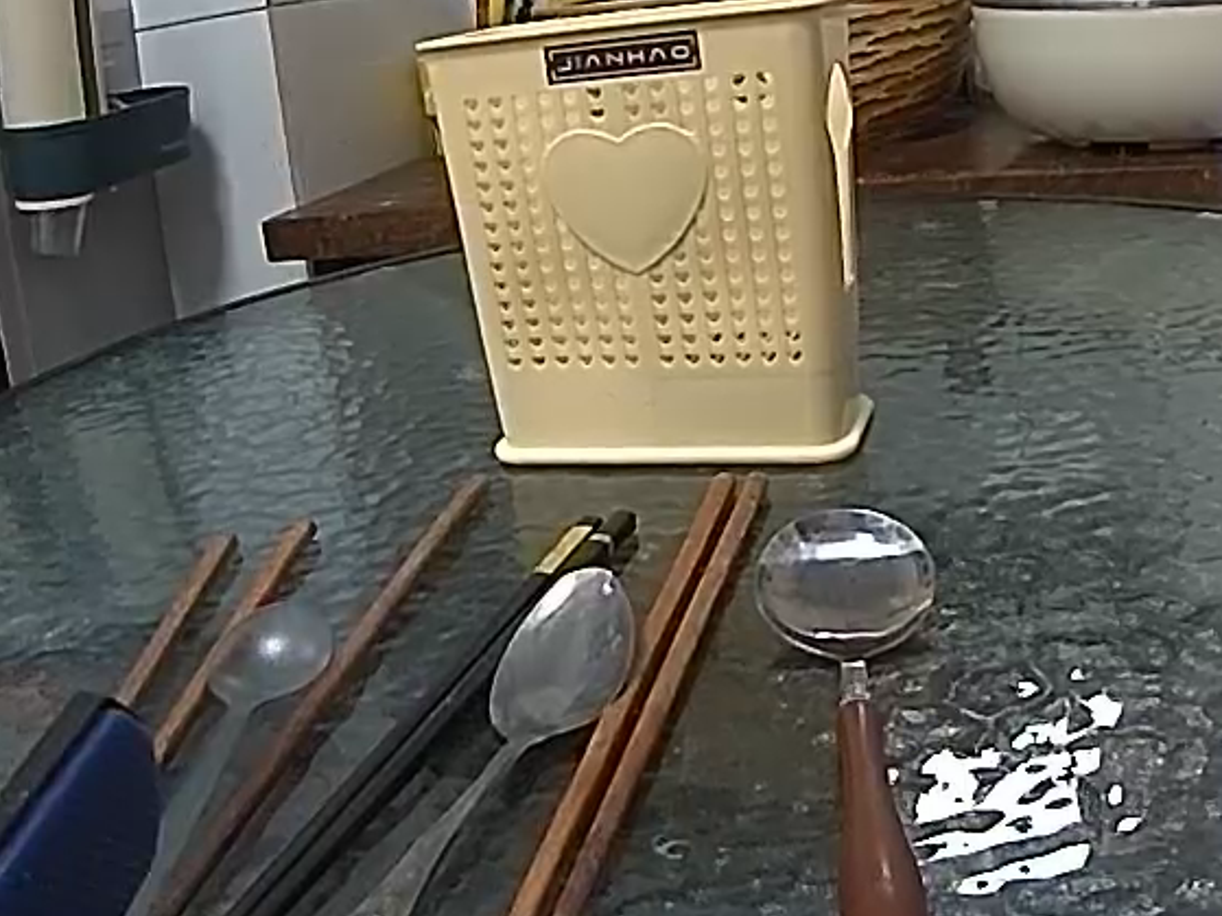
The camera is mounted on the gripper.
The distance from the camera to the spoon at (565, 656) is 0.32 m.
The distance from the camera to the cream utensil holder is 0.45 m.
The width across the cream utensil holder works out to 0.14 m.
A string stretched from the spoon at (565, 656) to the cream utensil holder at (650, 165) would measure 0.18 m.
